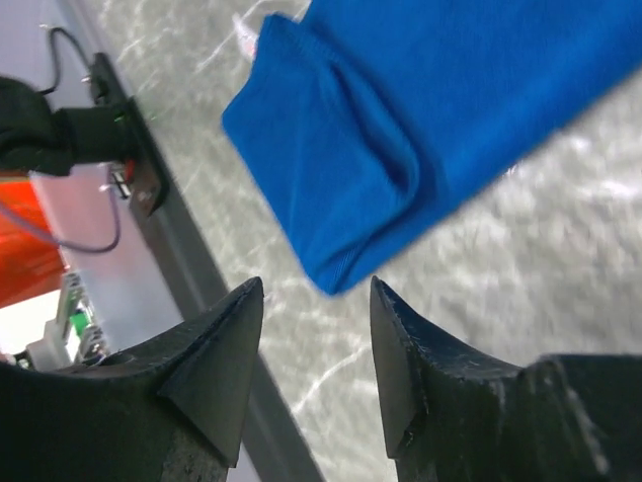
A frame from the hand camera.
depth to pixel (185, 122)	384 millimeters
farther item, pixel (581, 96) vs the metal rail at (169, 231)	the metal rail at (169, 231)
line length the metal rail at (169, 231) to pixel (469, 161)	358 millimeters
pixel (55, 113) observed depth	410 millimeters
